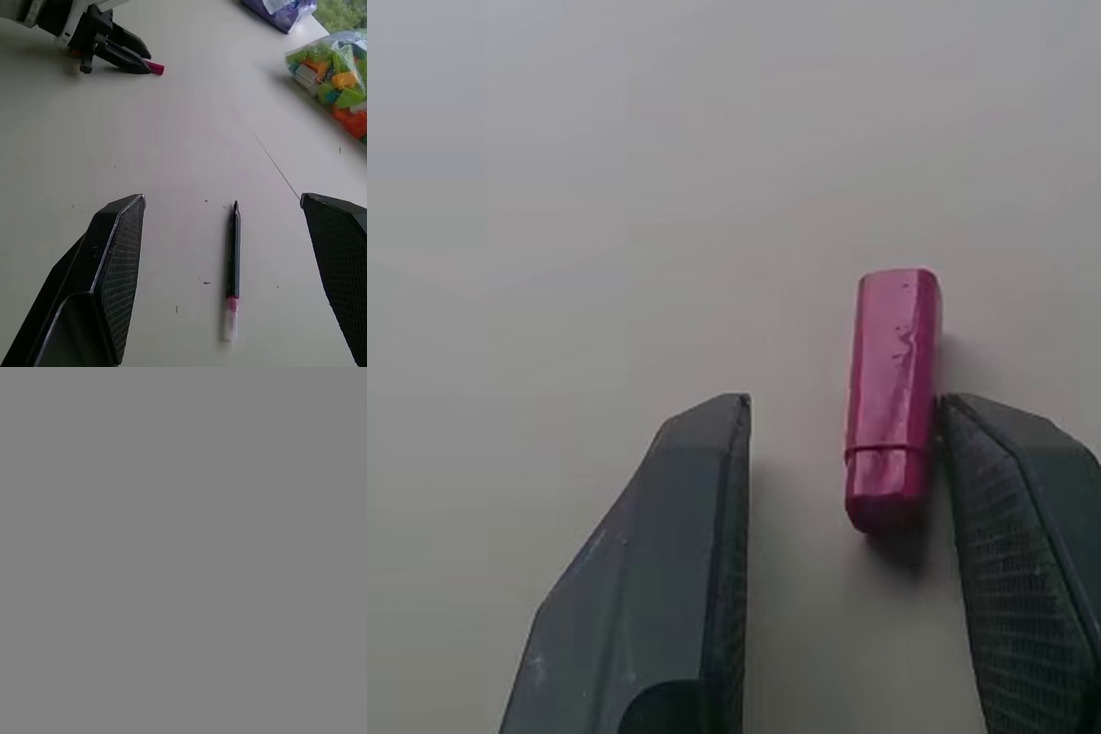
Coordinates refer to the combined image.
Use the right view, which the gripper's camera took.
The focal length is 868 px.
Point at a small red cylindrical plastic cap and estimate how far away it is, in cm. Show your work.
Position in the image: (895, 396)
Opposite edges: (881, 534), (899, 269)
Size in pixels = √((899 − 881)² + (534 − 269)²) = 266 px
Actual size ≈ 3.4 cm
Depth = focal length × actual size ÷ size in pixels = 868 × 3.4 ÷ 266 = 11.1 cm
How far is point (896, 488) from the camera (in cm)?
9.7
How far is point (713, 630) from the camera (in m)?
0.064
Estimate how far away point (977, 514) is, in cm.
9.2
